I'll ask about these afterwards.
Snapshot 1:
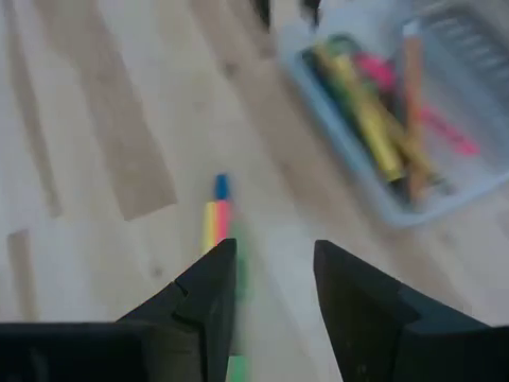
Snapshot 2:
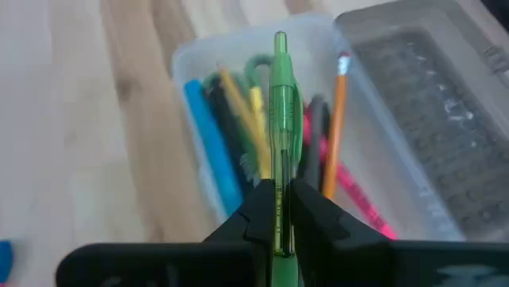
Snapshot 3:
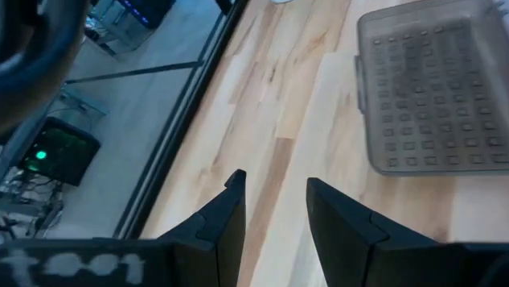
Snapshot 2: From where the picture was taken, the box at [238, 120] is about 19.0 centimetres away.
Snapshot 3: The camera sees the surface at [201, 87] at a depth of 51.3 centimetres.
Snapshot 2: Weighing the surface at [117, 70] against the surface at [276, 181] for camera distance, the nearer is the surface at [276, 181].
